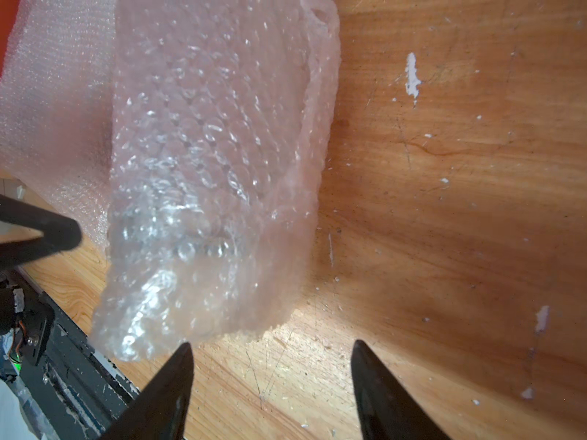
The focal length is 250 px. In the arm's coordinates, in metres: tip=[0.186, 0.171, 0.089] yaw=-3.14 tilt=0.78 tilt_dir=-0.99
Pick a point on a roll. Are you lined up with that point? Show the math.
Roll: at (211, 183)
Spot straight below the gripper: (331, 316)
Error right in the picture ≈ -0.018 m
Error up in the picture ≈ 0.061 m
Picture right, in the arm's axes = (cos(yaw), sin(yaw)) = (cos(-3.14), sin(-3.14)) = (-1.000, -0.002)
Picture up, in the arm's axes = (-sin(yaw), cos(yaw)) = (0.002, -1.000)
Move = error right × picture right + error up × picture up = -0.018 × (-1.000, -0.002) + 0.061 × (0.002, -1.000) = (0.018, -0.061) m
Target = tip + move = (0.186, 0.171) + (0.018, -0.061) = (0.204, 0.110) m
Length of the move = √(0.018² + (-0.061)²) = 0.064 m
Lined up (within 0.02 m)? 0.064 ≥ 0.02, so no
